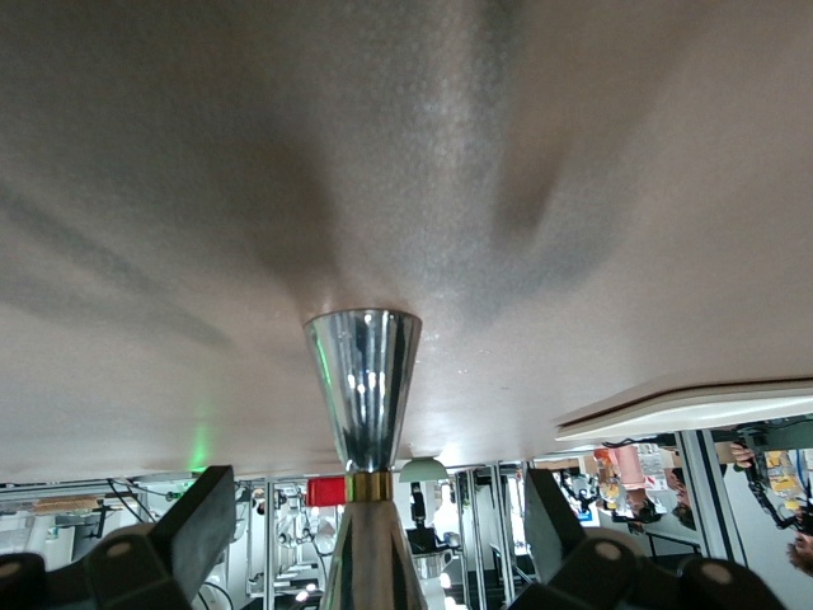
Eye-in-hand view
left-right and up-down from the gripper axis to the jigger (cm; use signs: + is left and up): [0.4, 5.1]
